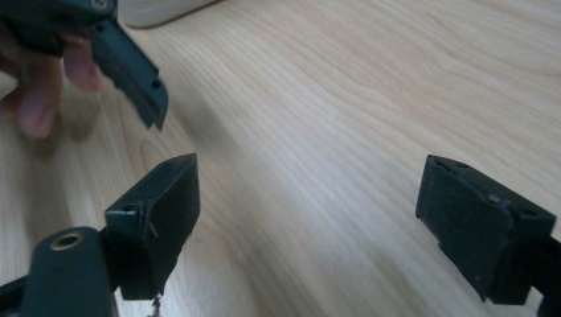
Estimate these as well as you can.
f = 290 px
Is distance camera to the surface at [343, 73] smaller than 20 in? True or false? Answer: True
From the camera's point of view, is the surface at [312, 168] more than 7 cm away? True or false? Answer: True
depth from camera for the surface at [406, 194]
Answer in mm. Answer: 134 mm
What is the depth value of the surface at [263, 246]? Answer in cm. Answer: 12.5 cm
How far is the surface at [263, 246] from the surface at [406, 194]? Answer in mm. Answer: 70 mm
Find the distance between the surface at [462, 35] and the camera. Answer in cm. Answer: 20.2 cm
